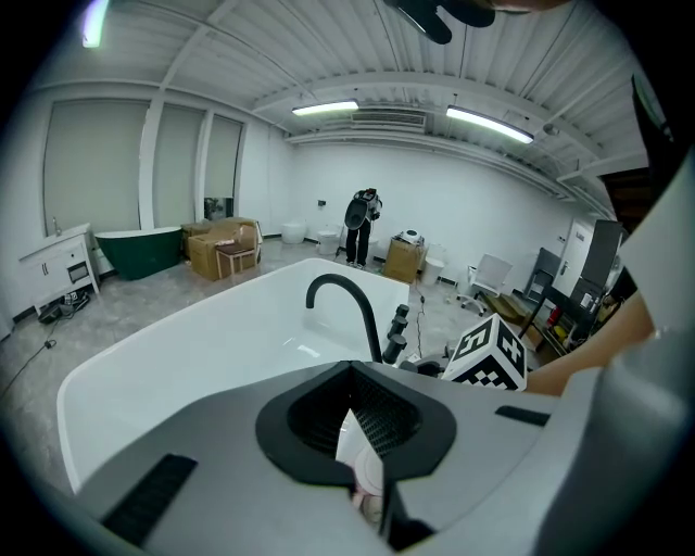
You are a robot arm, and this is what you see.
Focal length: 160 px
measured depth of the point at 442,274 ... 330.3 centimetres
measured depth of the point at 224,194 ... 268.7 centimetres
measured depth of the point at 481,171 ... 232.1 centimetres
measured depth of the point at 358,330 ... 107.4 centimetres
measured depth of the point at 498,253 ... 266.9 centimetres
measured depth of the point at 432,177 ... 274.4 centimetres
